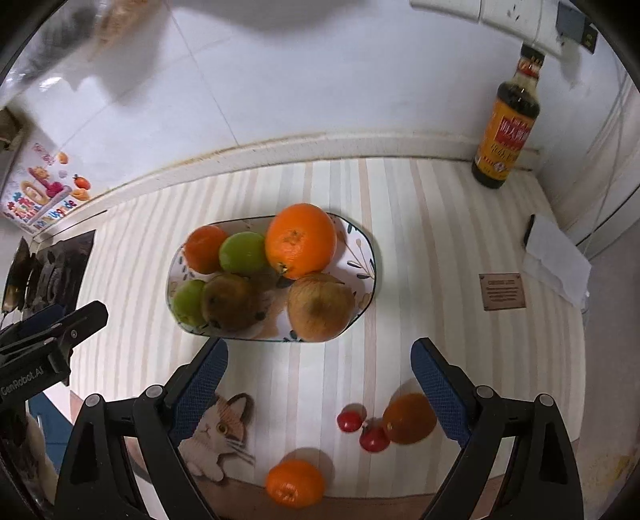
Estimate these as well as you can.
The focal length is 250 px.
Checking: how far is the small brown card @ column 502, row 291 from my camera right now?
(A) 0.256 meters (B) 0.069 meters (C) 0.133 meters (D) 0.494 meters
A
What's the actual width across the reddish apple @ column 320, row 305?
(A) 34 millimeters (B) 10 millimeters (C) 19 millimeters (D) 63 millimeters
D
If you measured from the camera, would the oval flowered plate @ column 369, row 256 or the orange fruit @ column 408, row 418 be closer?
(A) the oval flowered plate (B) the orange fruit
B
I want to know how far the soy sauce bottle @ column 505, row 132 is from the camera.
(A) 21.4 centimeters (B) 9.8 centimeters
A
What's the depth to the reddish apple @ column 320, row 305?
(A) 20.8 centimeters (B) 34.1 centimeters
A
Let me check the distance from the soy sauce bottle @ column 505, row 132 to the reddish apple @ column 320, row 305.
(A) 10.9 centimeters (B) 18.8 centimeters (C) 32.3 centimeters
C
